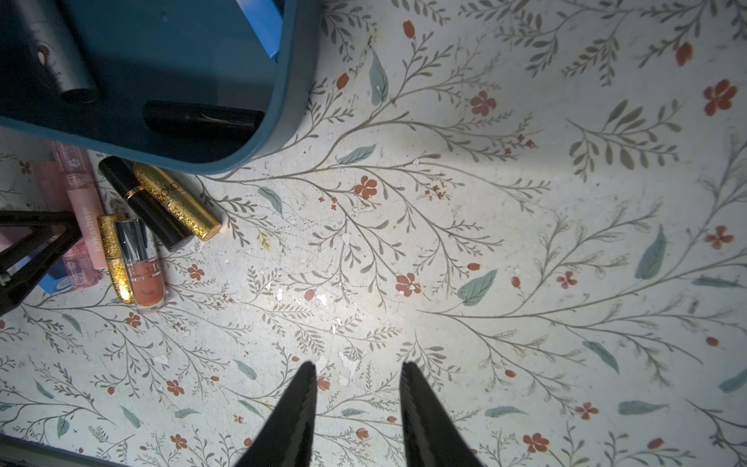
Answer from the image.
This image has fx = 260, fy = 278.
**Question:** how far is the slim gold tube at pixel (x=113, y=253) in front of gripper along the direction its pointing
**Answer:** 11.9 centimeters

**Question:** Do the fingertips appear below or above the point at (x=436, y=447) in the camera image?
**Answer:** Above

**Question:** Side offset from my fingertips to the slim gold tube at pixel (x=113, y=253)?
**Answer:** Left: 20.5 centimeters

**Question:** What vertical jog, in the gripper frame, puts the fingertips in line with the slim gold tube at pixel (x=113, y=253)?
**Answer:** Down: 2.5 centimeters

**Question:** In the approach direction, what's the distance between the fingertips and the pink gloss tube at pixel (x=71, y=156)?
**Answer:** 14.8 centimeters

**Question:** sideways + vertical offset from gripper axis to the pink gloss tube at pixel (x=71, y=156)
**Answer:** Left: 23.6 centimeters, then up: 4.2 centimeters

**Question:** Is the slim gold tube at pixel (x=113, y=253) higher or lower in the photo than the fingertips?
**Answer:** Higher

